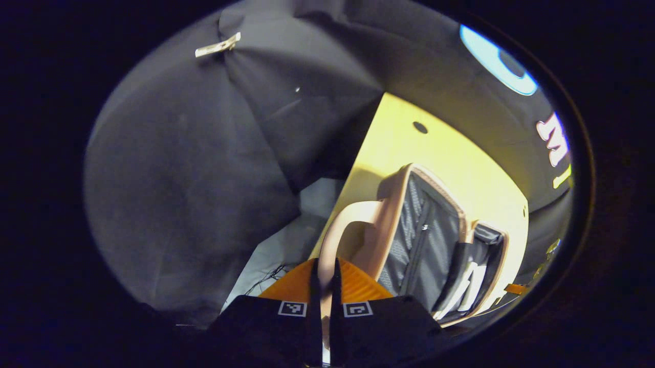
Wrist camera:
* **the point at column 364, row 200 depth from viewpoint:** 26.8cm
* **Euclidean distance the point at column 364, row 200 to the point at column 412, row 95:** 36.6cm
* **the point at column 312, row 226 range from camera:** 92.4cm
